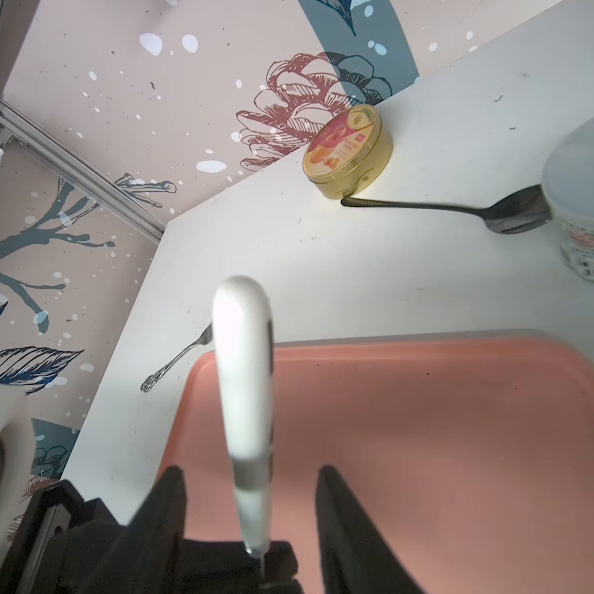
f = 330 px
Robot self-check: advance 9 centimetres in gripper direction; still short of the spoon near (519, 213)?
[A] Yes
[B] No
A
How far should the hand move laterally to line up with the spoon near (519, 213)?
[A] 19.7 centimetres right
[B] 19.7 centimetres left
A
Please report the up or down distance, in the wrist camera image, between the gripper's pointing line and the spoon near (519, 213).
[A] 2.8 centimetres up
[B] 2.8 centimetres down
A
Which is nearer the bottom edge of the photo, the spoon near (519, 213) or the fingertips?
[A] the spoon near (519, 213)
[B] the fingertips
B
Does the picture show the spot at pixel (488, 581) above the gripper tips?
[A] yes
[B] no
B
